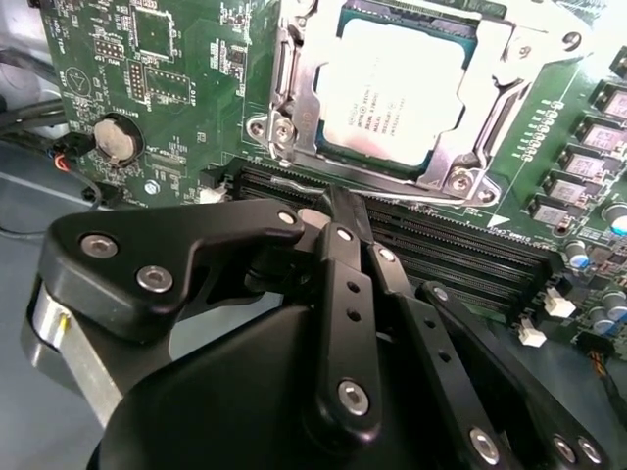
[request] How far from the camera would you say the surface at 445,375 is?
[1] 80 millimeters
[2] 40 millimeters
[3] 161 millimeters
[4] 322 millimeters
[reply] 1
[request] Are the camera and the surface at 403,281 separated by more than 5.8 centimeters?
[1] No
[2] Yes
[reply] 2
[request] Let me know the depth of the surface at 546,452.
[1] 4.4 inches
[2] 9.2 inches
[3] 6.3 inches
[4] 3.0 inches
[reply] 4
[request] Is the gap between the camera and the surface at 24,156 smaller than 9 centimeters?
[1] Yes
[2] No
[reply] 2
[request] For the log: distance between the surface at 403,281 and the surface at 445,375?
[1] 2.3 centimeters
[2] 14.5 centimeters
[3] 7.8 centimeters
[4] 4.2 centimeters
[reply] 4
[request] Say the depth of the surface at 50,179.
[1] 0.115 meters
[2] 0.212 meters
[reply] 2
